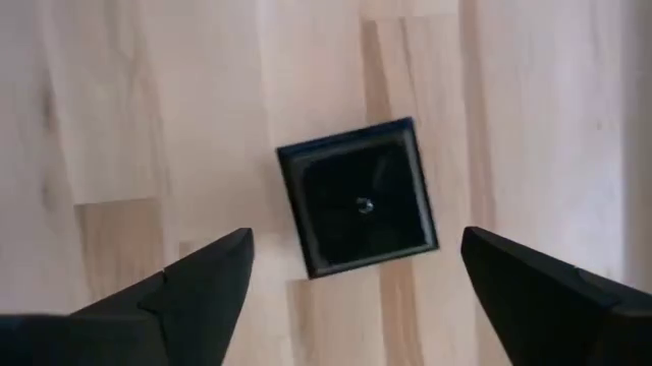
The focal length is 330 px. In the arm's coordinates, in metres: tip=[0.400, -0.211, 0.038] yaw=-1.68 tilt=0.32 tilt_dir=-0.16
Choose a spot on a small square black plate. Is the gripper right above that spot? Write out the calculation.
Small square black plate: pixel (359, 196)
Spot straight below the gripper: (354, 223)
Gap right in the image ≈ 0.002 m
Gap up in the image ≈ 0.012 m
Image right, in the arm's axes = (cos(yaw), sin(yaw)) = (cos(-1.68), sin(-1.68)) = (-0.109, -0.994)
Image up, in the arm's axes = (-sin(yaw), cos(yaw)) = (0.994, -0.109)
Move = gap right × image right + gap up × image up = 0.002 × (-0.109, -0.994) + 0.012 × (0.994, -0.109) = (0.012, -0.003) m
Goal = tip + move = (0.400, -0.211) + (0.012, -0.003) = (0.412, -0.214) m
Length of the move = √(0.012² + (-0.003)²) = 0.012 m
Lined up (within 0.02 m)? 0.012 < 0.02, so yes
